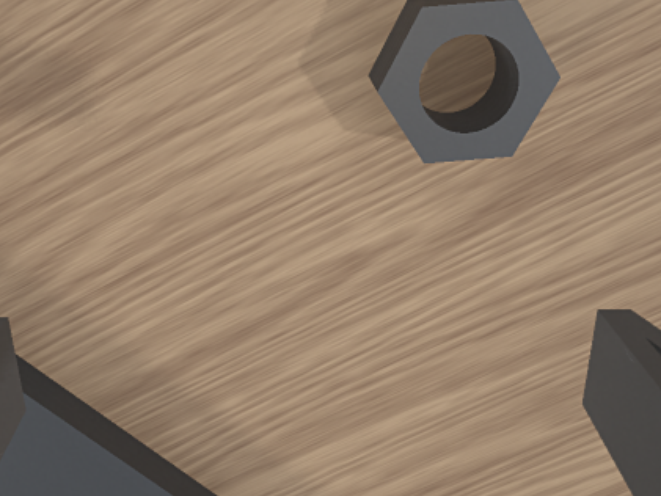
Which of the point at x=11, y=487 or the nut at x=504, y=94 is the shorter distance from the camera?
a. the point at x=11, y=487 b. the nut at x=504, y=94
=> b
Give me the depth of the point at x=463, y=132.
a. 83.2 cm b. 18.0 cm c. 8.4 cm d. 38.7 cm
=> b
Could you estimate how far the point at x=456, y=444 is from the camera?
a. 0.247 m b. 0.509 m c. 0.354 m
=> a
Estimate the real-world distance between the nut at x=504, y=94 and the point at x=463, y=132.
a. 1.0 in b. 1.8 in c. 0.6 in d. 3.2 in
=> c
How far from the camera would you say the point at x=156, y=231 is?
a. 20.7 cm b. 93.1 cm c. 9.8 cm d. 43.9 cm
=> a
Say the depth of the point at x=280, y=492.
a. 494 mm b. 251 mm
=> b
